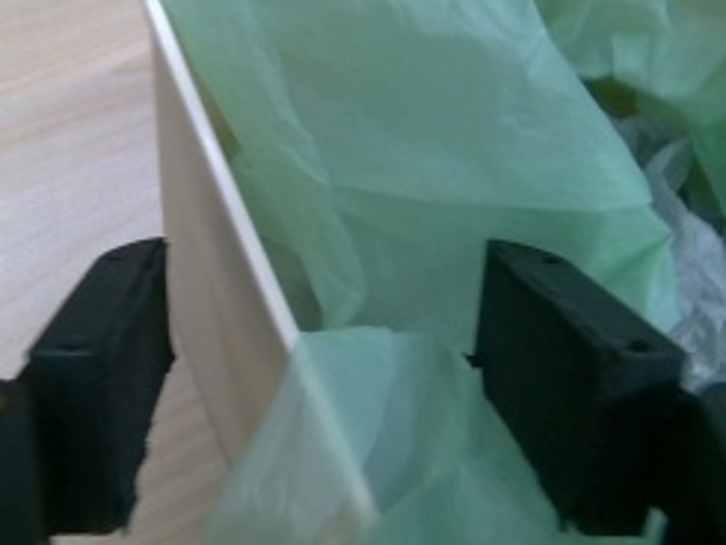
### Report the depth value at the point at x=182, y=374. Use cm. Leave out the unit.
20.5

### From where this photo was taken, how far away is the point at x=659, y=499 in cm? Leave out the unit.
7.8

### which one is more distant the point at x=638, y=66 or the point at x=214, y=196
point at x=638, y=66

